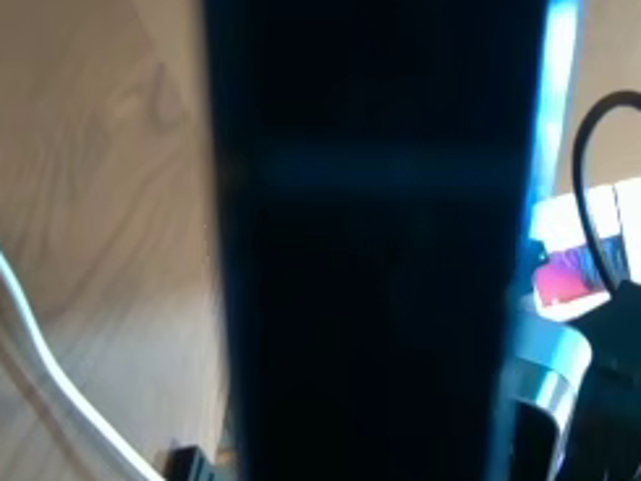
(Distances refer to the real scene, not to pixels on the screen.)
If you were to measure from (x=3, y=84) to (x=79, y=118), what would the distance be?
0.310 ft

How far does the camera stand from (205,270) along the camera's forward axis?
87.8cm

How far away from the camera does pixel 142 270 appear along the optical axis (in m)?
0.749

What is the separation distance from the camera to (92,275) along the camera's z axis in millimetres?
668

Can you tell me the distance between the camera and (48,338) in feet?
1.954

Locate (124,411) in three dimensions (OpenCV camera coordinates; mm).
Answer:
(-151, 132, 663)

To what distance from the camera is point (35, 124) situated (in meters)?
0.647

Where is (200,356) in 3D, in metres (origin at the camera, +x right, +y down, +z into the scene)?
(-0.113, 0.110, 0.814)

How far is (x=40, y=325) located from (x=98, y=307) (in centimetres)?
7.8

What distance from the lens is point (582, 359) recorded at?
0.178 metres

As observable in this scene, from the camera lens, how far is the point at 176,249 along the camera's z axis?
0.823 metres

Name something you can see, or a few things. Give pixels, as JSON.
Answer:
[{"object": "phone", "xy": [388, 239]}]

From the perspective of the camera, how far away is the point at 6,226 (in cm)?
58.4
